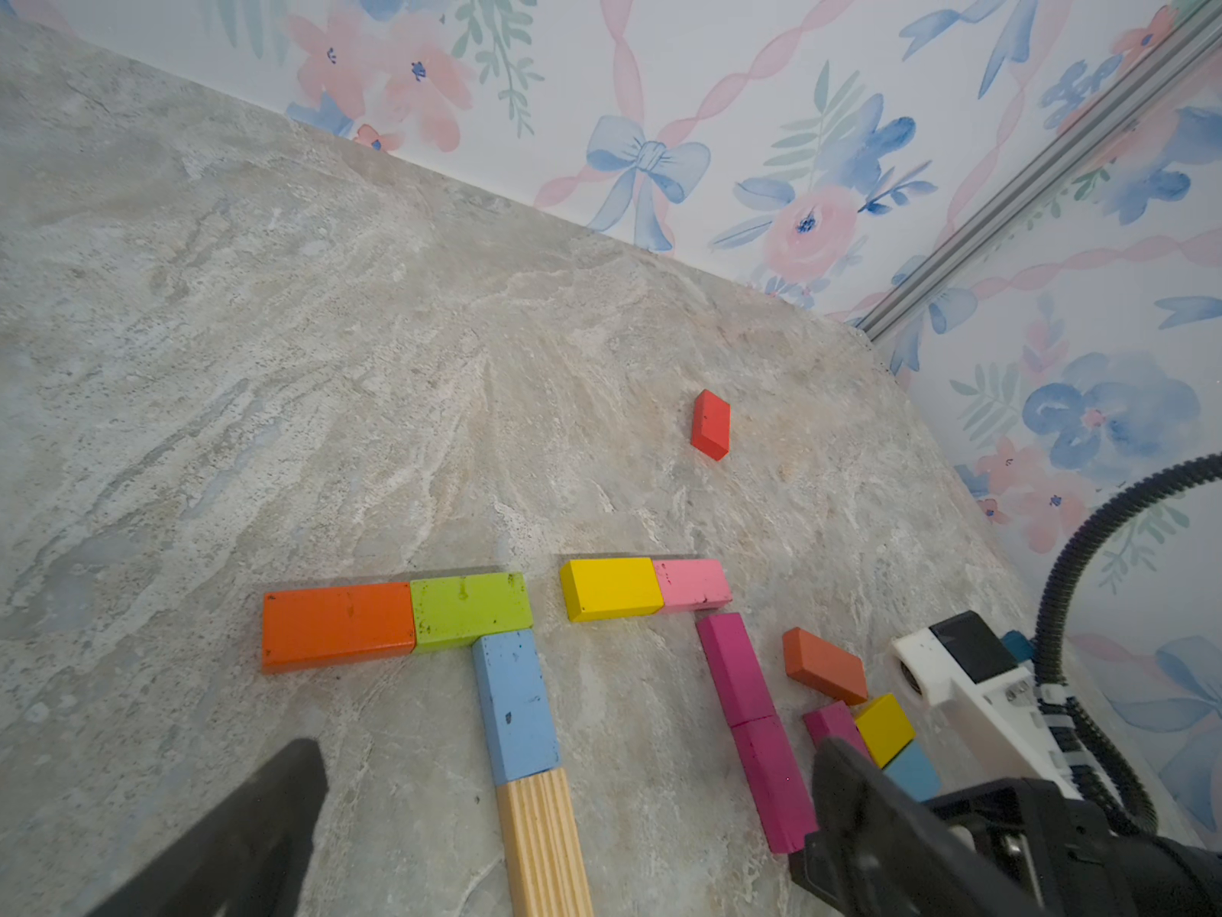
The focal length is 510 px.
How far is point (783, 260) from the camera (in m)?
0.67
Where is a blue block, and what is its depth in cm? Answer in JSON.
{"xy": [522, 743], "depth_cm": 22.6}
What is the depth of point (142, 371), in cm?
24.9
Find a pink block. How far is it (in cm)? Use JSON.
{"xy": [696, 587], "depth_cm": 32.3}
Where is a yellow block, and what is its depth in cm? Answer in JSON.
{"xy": [609, 587], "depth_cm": 29.0}
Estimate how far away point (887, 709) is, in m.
0.35
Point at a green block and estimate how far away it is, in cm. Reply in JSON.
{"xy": [461, 606], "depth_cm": 24.5}
